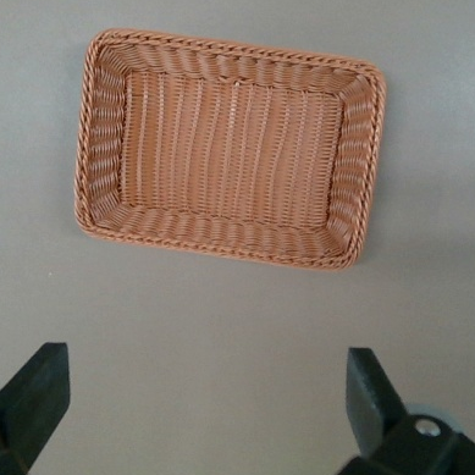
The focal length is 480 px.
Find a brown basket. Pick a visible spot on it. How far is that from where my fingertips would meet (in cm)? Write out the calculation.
Where the fingertips would meet: at (208, 373), depth ~ 16.4 cm
Brown basket: at (222, 147), depth ~ 60.0 cm
Ahead = object depth - fingertip depth = 60.0 - 16.4 = 43.6 cm
Right of the fingertips ~ -0.9 cm
Down from the fingertips ~ -12.2 cm
Total distance = sqrt(ahead**2 + right**2 + down**2) = sqrt(43.6**2 + (-0.9)**2 + (-12.2)**2) = 45.3 cm
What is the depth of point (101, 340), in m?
0.645
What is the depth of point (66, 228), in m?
0.627
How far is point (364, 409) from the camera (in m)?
0.128
